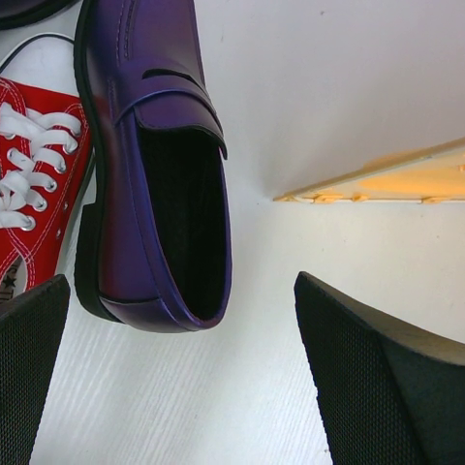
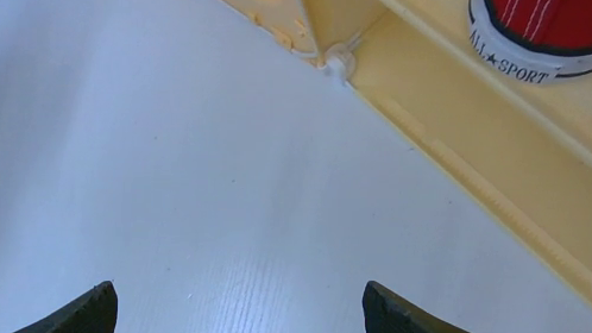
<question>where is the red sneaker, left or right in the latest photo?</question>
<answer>right</answer>
